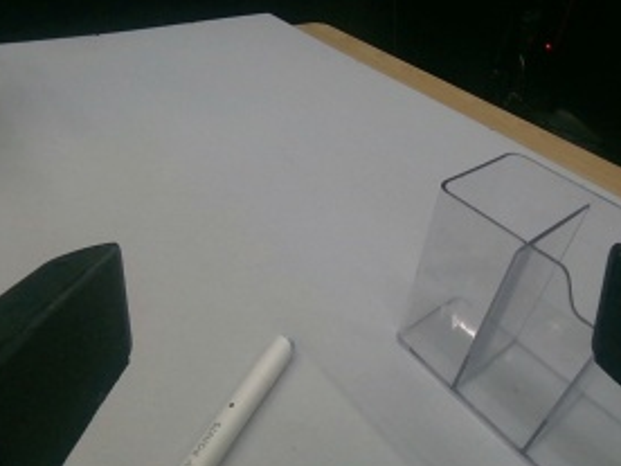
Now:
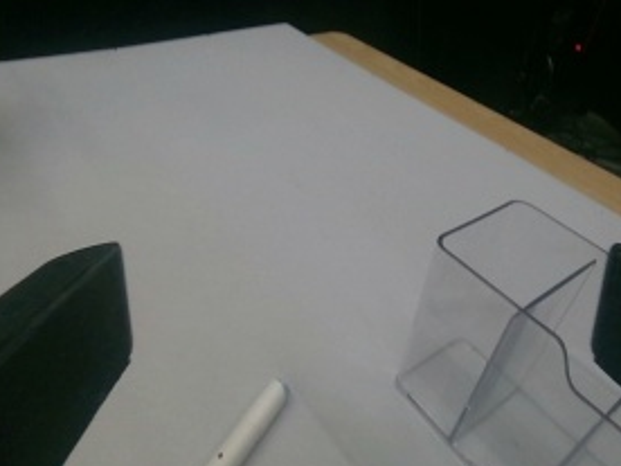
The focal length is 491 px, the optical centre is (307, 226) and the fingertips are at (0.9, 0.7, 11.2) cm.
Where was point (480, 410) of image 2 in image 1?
[481, 358]
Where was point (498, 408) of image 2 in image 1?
[497, 358]
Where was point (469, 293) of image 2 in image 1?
[464, 255]
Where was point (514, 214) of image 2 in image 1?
[511, 164]
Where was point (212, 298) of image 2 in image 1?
[212, 265]
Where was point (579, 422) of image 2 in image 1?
[571, 367]
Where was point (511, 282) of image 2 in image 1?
[515, 220]
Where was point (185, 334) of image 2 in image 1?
[188, 298]
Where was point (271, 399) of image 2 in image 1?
[278, 353]
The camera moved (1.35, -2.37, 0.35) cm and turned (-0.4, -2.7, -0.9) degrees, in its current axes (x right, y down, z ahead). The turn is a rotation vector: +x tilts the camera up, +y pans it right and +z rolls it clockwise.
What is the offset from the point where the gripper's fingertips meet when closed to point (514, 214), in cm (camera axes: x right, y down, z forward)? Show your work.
In image 1: (511, 164)
Lens distortion: small
Corrected for the turn = (511, 164) rotated by (0.4, 2.7, 0.9) degrees = (540, 163)
Shift in y = 163 - 214 = -51 px
Pixels from centre = 163 - 226 = -63 px
Depth = (focal length * move down - pixels from centre * move ahead) / shift = (491 * (-2.37) - (-63) * 0.35) / (-51) = (-1163.67 - (-22.05)) / (-51) = -1141.62 / (-51) = 22.4 cm
Right of the camera = (x - centre x) * depth / focal length = (514 - 307) * 22.4 / 491 = 9.4 cm
Down from the camera = (y - centre y) * depth / focal length = (214 - 226) * 22.4 / 491 = -0.5 cm
From the fingertips = (right, down, depth) - fingertips = (9.4, -0.5, 22.4) - (0.9, 0.7, 11.2) = (8.5, -1.2, 11.2) cm
Between the fingers? no
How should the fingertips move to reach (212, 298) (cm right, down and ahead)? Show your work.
In image 1: (212, 265)
Lens distortion: small
Corrected for the turn = (212, 265) rotated by (0.4, 2.7, 0.9) degrees = (235, 260)
Shift in y = 260 - 298 = -38 px
Pixels from centre = 260 - 226 = 34 px
Depth = (focal length * move down - pixels from centre * move ahead) / shift = (491 * (-2.37) - 34 * 0.35) / (-38) = (-1163.67 - 11.9) / (-38) = -1175.57 / (-38) = 30.9 cm
Right of the camera = (x - centre x) * depth / focal length = (212 - 307) * 30.9 / 491 = -6.0 cm
Down from the camera = (y - centre y) * depth / focal length = (298 - 226) * 30.9 / 491 = 4.5 cm
From the fingertips = (right, down, depth) - fingertips = (-6.0, 4.5, 30.9) - (0.9, 0.7, 11.2) = (-6.9, 3.8, 19.7) cm
Between the fingers? no
